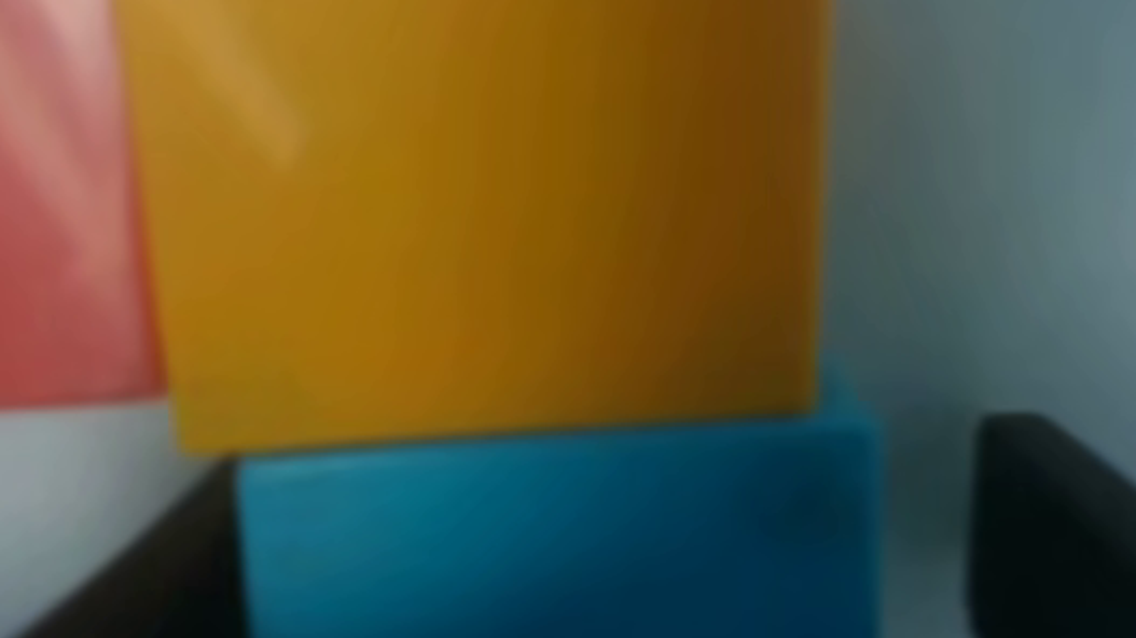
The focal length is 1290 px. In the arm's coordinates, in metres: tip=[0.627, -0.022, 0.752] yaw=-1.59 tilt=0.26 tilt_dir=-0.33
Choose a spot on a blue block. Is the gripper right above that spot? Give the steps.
Blue block: at (695, 548)
Going straight down, the gripper lands at: (627, 501)
Offset right in the picture ≈ 0.003 m
Offset up in the picture ≈ 0.004 m
Picture right, in the arm's axes = (cos(yaw), sin(yaw)) = (cos(-1.59), sin(-1.59)) = (-0.019, -1.000)
Picture up, in the arm's axes = (-sin(yaw), cos(yaw)) = (1.000, -0.019)
Move = offset right · picture right + offset up · picture up = 0.003 · (-0.019, -1.000) + 0.004 · (1.000, -0.019) = (0.004, -0.003) m
Goal = tip + move = (0.627, -0.022) + (0.004, -0.003) = (0.631, -0.025) m
Length of the move = √(0.004² + (-0.003)²) = 0.005 m
Lined up (within 0.02 m)? 0.005 < 0.02, so yes
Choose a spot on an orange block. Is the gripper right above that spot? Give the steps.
Orange block: at (475, 42)
Going straight down, the gripper lands at: (627, 501)
Offset right in the picture ≈ -0.013 m
Offset up in the picture ≈ 0.044 m
Picture right, in the arm's axes = (cos(yaw), sin(yaw)) = (cos(-1.59), sin(-1.59)) = (-0.019, -1.000)
Picture up, in the arm's axes = (-sin(yaw), cos(yaw)) = (1.000, -0.019)
Move = offset right · picture right + offset up · picture up = -0.013 · (-0.019, -1.000) + 0.044 · (1.000, -0.019) = (0.044, 0.012) m
Goal = tip + move = (0.627, -0.022) + (0.044, 0.012) = (0.671, -0.010) m
Length of the move = √(0.044² + 0.012²) = 0.046 m
Lined up (within 0.02 m)? 0.046 ≥ 0.02, so no
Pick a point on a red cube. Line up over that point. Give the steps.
Red cube: at (18, 276)
Going straight down, the gripper lands at: (627, 501)
Offset right in the picture ≈ -0.046 m
Offset up in the picture ≈ 0.027 m
Picture right, in the arm's axes = (cos(yaw), sin(yaw)) = (cos(-1.59), sin(-1.59)) = (-0.019, -1.000)
Picture up, in the arm's axes = (-sin(yaw), cos(yaw)) = (1.000, -0.019)
Move = offset right · picture right + offset up · picture up = -0.046 · (-0.019, -1.000) + 0.027 · (1.000, -0.019) = (0.028, 0.045) m
Goal = tip + move = (0.627, -0.022) + (0.028, 0.045) = (0.655, 0.023) m
Length of the move = √(0.028² + 0.045²) = 0.053 m
Lined up before the move (within 0.02 m)? 0.053 ≥ 0.02, so no
